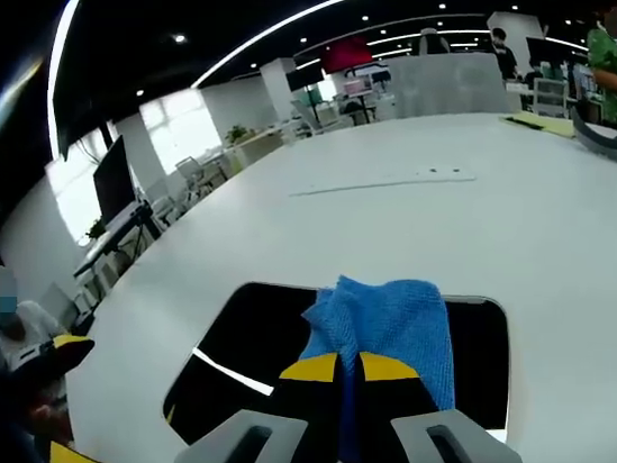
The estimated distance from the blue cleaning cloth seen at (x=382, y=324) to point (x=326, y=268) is 4.1 inches.
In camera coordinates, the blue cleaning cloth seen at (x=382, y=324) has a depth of 4.5 inches.
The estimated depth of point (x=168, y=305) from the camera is 10.7 inches.
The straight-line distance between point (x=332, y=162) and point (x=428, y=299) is 17.4 inches.
